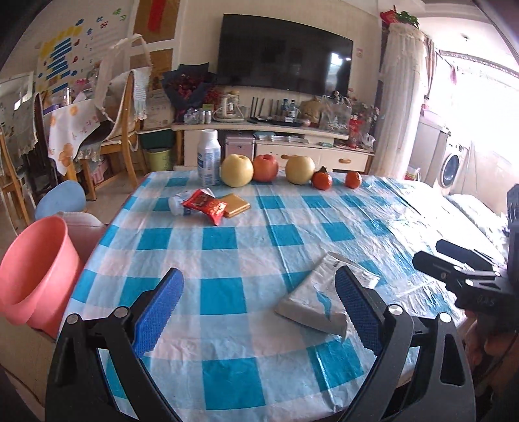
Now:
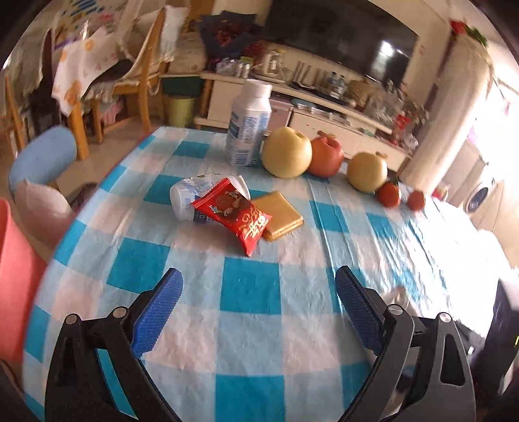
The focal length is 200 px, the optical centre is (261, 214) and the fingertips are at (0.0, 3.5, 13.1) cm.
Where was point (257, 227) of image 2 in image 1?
[218, 208]
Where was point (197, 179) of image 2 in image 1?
[183, 193]
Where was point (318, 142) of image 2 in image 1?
[257, 158]
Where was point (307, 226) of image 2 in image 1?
[253, 208]
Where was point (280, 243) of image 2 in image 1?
[235, 218]
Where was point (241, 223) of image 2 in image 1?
[209, 207]
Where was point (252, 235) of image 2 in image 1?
[217, 213]
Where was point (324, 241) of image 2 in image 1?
[265, 214]
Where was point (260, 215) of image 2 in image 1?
[220, 203]
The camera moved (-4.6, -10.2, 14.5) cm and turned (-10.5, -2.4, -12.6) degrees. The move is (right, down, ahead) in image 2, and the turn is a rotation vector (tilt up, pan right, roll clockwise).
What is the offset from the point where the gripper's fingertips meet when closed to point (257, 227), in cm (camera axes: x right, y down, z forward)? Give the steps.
In image 1: (218, 208)
Lens distortion: small
Without the rotation = (218, 208) rotated by (10.5, 2.4, 12.6) degrees = (232, 163)
Disparity in y = 163 - 227 = -64 px
Pixels from centre = 163 - 214 = -51 px
Depth = (focal length * move down - pixels from centre * move ahead) / disparity = (200 * (-10.2) - (-51) * 14.5) / (-64) = (-2040 - (-739.5)) / (-64) = -1300.5 / (-64) = 20.3 cm
Right of the camera = (x - centre x) * depth / focal length = (257 - 261) * 20.3 / 200 = -0.4 cm
Down from the camera = (y - centre y) * depth / focal length = (227 - 214) * 20.3 / 200 = 1.3 cm
From the fingertips = (right, down, depth) - fingertips = (-0.4, 1.3, 20.3) - (0.0, 3.5, 13.1) = (-0.4, -2.2, 7.2) cm
Would closing now pinch that exact spot? no
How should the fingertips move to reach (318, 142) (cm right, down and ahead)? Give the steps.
In image 1: (257, 158)
Lens distortion: too large to triangulate
Depth ~ 31.2 cm
Right of the camera ~ 9.7 cm
Down from the camera ~ -12.3 cm
From the fingertips = (right, down, depth) - fingertips = (9.7, -12.3, 31.2) - (0.0, 3.5, 13.1) = (9.7, -15.8, 18.1) cm
Would closing now pinch that exact spot? no
